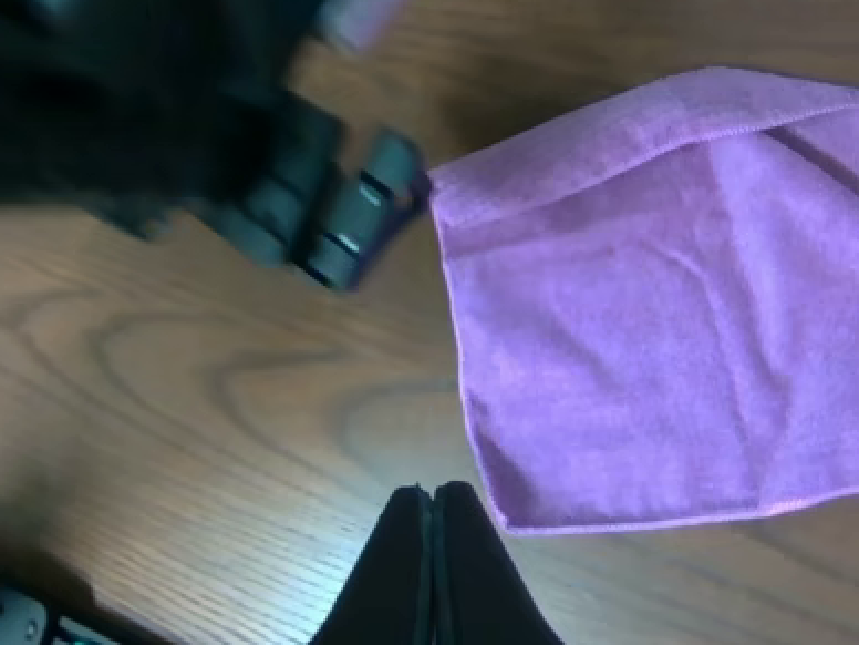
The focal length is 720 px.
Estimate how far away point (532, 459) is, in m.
0.398
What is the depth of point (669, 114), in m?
0.383
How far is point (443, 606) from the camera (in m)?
0.068
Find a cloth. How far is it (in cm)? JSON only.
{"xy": [736, 362], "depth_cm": 37.6}
